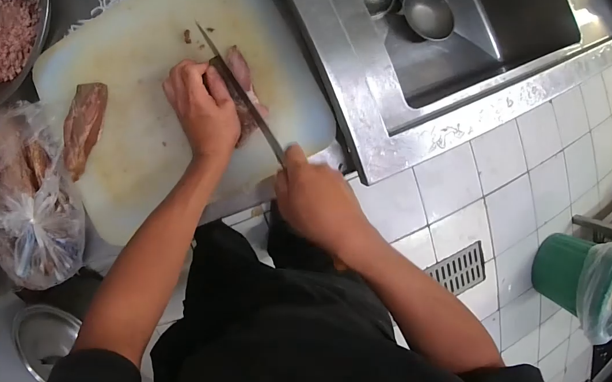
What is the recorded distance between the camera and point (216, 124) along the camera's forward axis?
407mm

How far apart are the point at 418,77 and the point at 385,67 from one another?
1.317ft

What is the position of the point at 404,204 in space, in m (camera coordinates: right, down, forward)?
(0.391, 0.054, 1.361)

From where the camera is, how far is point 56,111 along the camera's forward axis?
1.398ft

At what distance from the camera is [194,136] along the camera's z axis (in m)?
0.416

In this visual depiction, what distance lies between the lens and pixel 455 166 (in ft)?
4.399

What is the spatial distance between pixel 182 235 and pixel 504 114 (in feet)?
1.567

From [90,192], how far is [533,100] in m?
0.703

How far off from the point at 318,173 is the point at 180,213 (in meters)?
0.156

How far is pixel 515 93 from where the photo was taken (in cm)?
46.7

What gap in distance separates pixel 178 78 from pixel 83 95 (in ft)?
0.471

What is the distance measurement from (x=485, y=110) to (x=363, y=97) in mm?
195

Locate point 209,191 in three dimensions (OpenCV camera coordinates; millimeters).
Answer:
(-113, 1, 404)

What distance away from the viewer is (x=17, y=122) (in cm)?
38.5

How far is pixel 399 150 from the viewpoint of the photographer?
0.453m

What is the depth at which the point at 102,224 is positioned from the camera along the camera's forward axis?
0.463 metres

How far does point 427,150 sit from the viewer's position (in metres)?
0.460

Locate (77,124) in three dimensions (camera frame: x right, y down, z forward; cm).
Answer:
(-30.9, -9.0, 40.2)
